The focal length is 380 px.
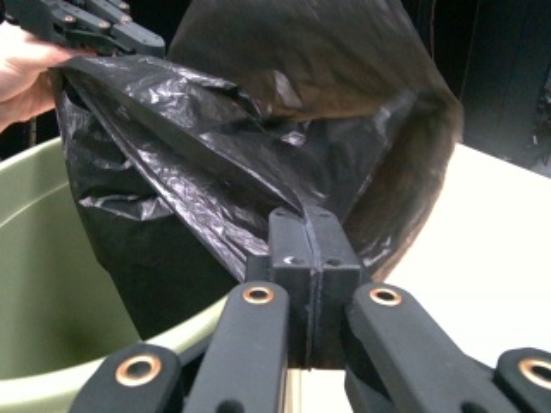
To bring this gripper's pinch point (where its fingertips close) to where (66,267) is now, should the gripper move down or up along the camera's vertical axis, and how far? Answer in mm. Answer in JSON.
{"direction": "down", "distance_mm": 37}

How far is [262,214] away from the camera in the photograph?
0.441 ft

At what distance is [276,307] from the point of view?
67 mm

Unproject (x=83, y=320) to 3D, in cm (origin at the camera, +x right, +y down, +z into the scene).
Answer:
(-14.1, 8.4, 26.8)

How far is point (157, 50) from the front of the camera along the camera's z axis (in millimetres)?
255

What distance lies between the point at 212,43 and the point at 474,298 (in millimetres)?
318

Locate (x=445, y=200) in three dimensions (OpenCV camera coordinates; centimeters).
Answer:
(20.9, -0.7, 47.0)

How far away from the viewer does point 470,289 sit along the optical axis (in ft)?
1.17

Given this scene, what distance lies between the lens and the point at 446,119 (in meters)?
0.15

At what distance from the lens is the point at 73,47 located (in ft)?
0.88

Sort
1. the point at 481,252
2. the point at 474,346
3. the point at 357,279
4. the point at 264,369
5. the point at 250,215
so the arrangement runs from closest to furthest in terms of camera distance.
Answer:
the point at 264,369
the point at 357,279
the point at 250,215
the point at 474,346
the point at 481,252

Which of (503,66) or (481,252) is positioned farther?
(503,66)

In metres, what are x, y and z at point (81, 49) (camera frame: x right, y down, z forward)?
(-0.146, -0.119, 0.274)

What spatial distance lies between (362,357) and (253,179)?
3.08 inches

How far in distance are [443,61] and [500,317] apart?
1501 millimetres

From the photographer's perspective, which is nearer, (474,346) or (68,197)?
(68,197)

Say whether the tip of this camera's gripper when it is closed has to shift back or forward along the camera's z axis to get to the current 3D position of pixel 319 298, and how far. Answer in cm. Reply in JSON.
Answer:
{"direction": "back", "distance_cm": 3.4}

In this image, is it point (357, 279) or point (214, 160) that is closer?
point (357, 279)

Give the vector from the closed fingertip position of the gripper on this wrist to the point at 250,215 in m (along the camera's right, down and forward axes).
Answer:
(-0.014, -0.003, 0.024)

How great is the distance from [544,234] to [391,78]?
0.36 metres

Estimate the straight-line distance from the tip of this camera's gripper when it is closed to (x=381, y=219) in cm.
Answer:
5.1

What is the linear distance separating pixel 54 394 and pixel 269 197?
8.7cm

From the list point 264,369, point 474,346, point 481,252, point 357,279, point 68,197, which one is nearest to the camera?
point 264,369

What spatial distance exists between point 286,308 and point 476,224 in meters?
0.43

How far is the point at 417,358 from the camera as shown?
0.180ft

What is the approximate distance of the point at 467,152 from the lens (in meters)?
0.56

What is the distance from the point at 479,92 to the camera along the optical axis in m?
1.54
